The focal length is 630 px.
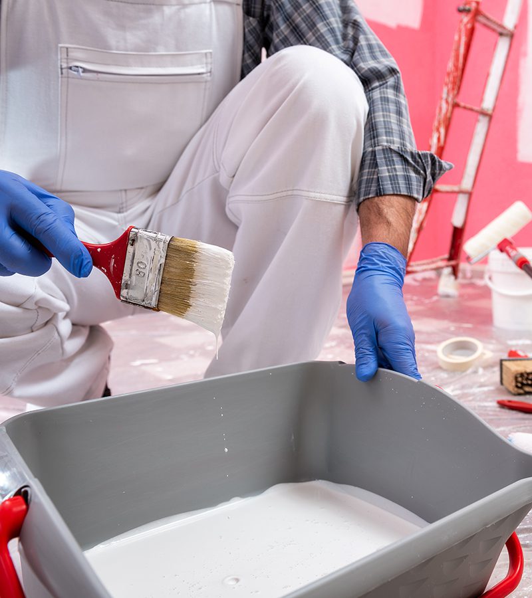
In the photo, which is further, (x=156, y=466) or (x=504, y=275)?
(x=504, y=275)

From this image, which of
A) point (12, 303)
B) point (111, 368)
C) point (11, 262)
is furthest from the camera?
point (111, 368)

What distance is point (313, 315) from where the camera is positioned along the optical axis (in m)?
0.87

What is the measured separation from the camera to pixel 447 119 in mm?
2137

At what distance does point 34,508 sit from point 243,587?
25 cm

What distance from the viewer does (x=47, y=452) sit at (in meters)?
0.61

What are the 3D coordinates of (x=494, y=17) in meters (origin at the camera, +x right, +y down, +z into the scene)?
(0.86, -1.06, 2.38)

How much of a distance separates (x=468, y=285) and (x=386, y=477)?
186 cm

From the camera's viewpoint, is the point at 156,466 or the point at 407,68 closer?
the point at 156,466

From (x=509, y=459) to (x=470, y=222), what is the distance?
2.18 metres

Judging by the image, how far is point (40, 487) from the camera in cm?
44

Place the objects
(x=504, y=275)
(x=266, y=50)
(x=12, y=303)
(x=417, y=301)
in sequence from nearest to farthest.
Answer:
1. (x=12, y=303)
2. (x=266, y=50)
3. (x=504, y=275)
4. (x=417, y=301)

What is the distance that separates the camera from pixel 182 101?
939 mm

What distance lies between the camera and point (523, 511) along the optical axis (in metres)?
0.49

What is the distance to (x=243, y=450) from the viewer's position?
29.8 inches

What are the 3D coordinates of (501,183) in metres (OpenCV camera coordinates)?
(0.92, -0.45, 2.48)

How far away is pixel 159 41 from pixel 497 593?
795 mm

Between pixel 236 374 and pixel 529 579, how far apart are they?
0.36 meters

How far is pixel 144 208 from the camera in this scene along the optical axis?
0.97 m

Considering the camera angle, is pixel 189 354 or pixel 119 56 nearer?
pixel 119 56

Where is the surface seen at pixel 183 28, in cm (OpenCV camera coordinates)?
(-12, -39, 91)

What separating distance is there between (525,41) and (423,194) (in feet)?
5.87

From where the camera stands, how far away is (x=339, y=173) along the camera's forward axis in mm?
826
